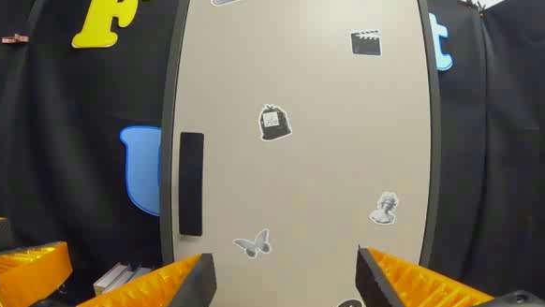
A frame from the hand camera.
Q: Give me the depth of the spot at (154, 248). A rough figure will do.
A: 87 cm
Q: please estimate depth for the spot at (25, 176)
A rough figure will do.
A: 70 cm
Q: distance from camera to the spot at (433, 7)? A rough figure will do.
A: 94 cm
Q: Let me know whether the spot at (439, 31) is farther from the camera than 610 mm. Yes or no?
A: Yes
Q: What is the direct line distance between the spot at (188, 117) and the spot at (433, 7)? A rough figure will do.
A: 112 cm
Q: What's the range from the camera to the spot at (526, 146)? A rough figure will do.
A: 76 cm
